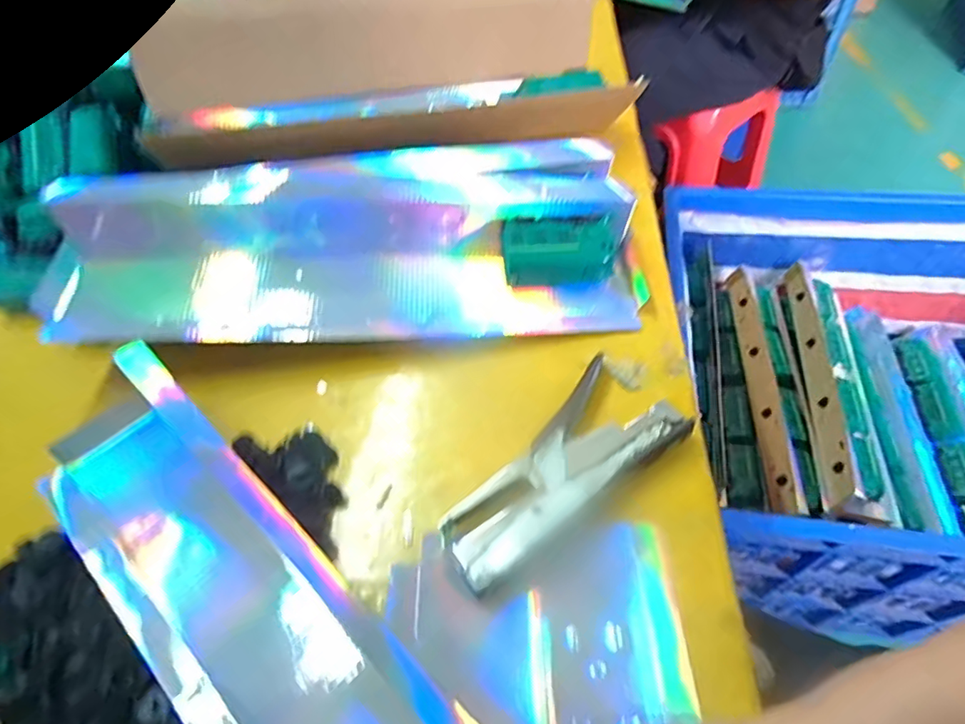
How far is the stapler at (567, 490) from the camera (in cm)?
36.4
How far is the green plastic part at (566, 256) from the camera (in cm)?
44.6
